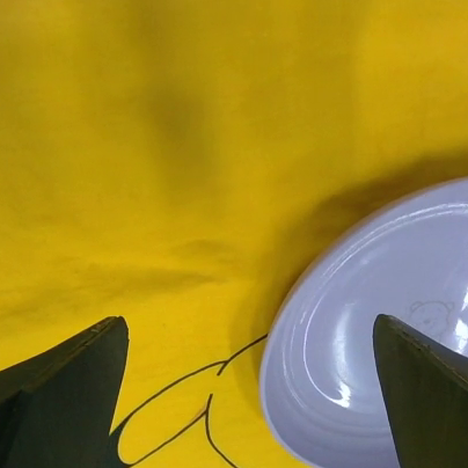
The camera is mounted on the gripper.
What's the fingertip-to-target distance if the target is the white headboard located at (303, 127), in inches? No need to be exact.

White headboard not visible.

